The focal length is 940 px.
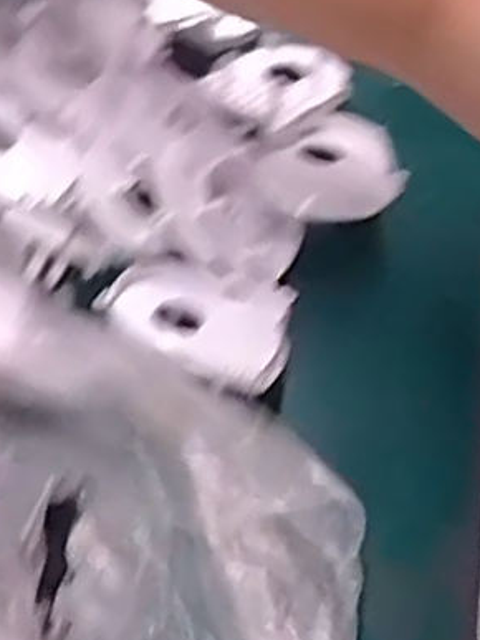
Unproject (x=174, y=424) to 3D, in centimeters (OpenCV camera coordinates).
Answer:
(-2.8, 4.4, 40.7)

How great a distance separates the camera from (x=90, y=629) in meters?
0.385

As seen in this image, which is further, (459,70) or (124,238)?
(124,238)

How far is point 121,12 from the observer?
1.586 ft

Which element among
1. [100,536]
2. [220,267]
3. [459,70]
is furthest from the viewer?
[220,267]

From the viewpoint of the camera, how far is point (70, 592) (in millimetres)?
396

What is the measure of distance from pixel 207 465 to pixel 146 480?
29 millimetres

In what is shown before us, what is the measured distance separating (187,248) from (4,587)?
0.176 metres

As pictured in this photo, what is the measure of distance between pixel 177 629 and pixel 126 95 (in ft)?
0.838

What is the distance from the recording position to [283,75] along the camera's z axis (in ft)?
1.716

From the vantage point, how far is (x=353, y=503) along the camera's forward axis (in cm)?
38.0

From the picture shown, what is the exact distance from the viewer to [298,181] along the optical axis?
47.5cm

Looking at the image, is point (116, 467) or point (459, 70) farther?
point (116, 467)

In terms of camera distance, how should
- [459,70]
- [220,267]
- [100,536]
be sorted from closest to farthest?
1. [459,70]
2. [100,536]
3. [220,267]

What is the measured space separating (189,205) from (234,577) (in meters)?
0.171

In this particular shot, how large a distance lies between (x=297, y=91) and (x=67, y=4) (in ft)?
0.434

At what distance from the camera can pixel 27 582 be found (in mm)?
363

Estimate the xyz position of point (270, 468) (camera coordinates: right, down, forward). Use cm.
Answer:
(1.2, 6.2, 39.9)

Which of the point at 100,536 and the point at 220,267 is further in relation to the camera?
the point at 220,267

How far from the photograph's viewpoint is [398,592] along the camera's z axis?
16.59 inches

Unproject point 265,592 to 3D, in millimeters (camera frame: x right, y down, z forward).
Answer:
(10, 109, 388)

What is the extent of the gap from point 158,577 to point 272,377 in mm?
96

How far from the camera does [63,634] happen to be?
39.0 centimetres
